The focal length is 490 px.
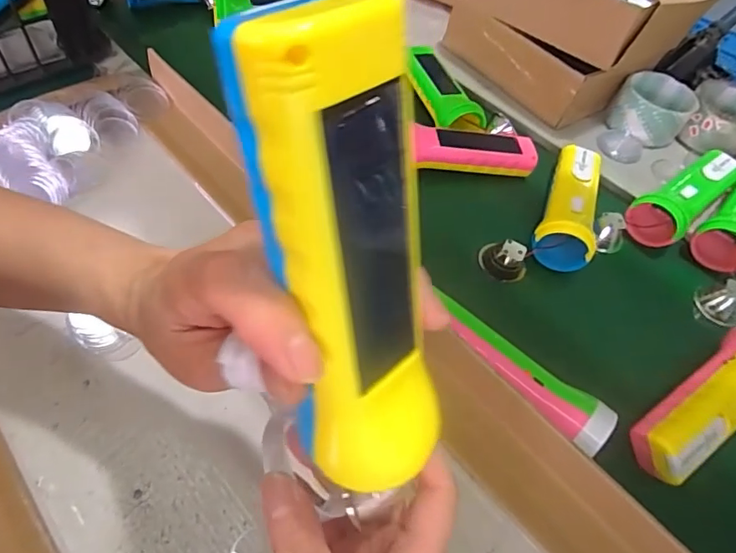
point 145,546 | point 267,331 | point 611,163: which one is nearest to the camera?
point 267,331

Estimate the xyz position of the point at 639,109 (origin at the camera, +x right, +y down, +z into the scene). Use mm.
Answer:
(308, -195, 581)

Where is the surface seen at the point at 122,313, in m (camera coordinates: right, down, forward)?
(-0.114, 0.017, 0.219)

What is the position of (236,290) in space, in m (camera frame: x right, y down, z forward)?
(-0.037, 0.004, 0.134)

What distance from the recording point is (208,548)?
320 millimetres

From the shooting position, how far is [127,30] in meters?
0.631

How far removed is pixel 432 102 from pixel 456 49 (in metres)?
0.160

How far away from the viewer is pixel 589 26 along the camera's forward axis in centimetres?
50.7

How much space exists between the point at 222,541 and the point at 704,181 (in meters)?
0.553

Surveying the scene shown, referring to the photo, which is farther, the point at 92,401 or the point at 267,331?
the point at 92,401

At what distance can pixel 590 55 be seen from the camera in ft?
1.720

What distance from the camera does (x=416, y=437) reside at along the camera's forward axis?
174 millimetres

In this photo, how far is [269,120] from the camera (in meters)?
0.100

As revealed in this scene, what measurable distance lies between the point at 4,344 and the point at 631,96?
2.218ft

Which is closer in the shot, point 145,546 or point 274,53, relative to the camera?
point 274,53

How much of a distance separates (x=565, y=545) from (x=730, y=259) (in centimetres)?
34.0

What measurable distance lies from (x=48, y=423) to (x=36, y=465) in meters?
0.027

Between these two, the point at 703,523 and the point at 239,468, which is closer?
the point at 239,468

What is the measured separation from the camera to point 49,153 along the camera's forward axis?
43.8cm

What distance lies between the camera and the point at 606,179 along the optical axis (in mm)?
560

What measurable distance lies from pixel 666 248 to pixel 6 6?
28.27 inches

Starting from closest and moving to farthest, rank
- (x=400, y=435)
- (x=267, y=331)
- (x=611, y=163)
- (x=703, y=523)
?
(x=267, y=331) → (x=400, y=435) → (x=703, y=523) → (x=611, y=163)

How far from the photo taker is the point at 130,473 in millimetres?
331
